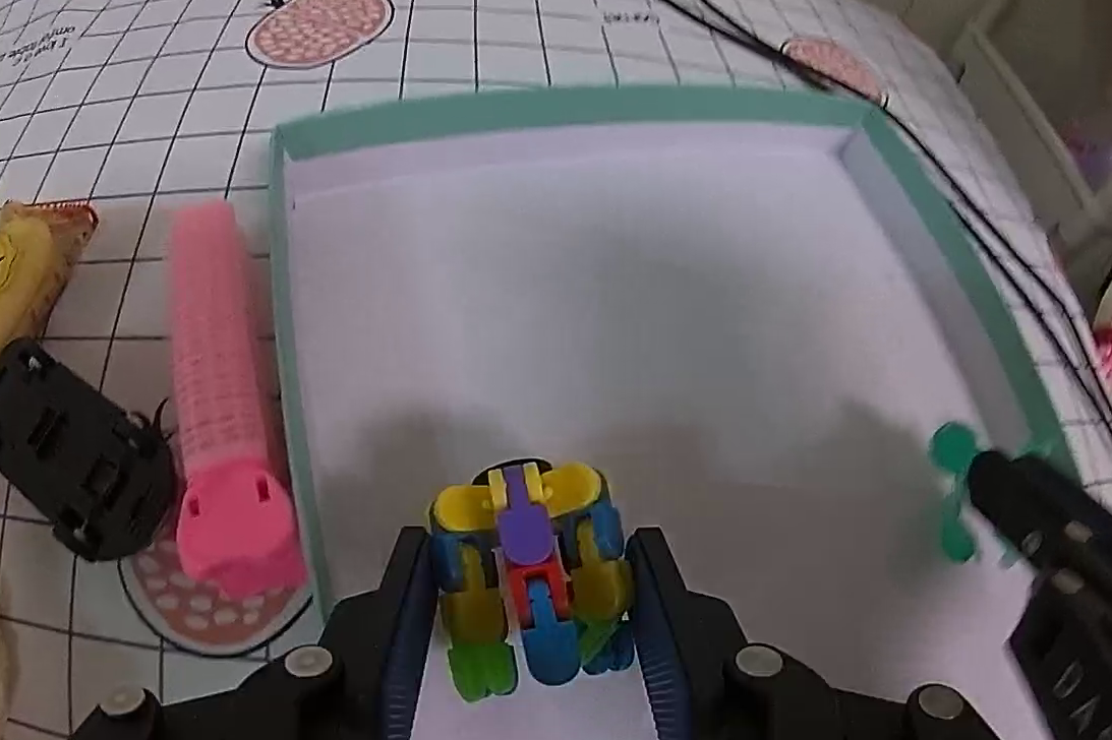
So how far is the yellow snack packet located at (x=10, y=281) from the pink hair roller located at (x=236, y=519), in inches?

Close to 4.3 inches.

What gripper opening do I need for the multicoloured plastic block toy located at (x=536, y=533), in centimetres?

Maybe 3.3 centimetres.

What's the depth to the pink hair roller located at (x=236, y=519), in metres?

It's roughly 0.120 metres from the lens.

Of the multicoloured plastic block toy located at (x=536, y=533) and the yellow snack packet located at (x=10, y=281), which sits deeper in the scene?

The yellow snack packet is more distant.

